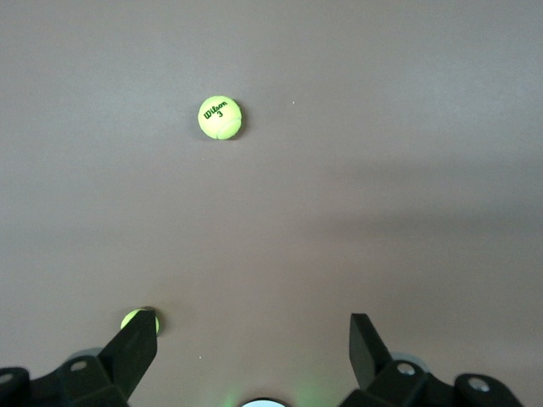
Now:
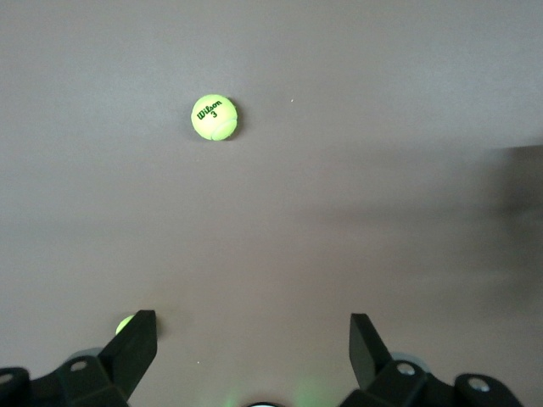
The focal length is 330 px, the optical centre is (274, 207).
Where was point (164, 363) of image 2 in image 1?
[166, 359]
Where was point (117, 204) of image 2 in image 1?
[124, 201]
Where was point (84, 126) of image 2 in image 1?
[94, 126]
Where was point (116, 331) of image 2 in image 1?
[120, 327]
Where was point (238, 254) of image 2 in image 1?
[241, 250]
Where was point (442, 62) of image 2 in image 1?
[435, 67]
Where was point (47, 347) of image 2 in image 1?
[52, 343]
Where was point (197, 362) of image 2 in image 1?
[199, 358]
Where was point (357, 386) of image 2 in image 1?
on the gripper
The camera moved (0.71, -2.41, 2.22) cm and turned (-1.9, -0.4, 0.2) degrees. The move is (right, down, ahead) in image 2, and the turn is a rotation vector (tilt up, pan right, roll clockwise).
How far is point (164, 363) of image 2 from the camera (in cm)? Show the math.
In image 1: (166, 359)
Lens distortion: small
With the camera's turn undone = (166, 359) rotated by (1.9, 0.4, -0.2) degrees = (171, 346)
Shift in y = 346 - 363 = -17 px
Pixels from centre = 346 - 207 = 139 px
Depth = (focal length * move down - pixels from centre * move ahead) / shift = (330 * (-2.41) - 139 * 2.22) / (-17) = (-795.3 - 308.58) / (-17) = -1103.88 / (-17) = 64.9 cm
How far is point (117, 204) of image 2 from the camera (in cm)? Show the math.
In image 1: (124, 201)
Lens distortion: small
With the camera's turn undone = (124, 201) rotated by (1.9, 0.4, -0.2) degrees = (127, 191)
Shift in y = 191 - 204 = -13 px
Pixels from centre = 191 - 207 = -16 px
Depth = (focal length * move down - pixels from centre * move ahead) / shift = (330 * (-2.41) - (-16) * 2.22) / (-13) = (-795.3 - (-35.52)) / (-13) = -759.78 / (-13) = 58.4 cm
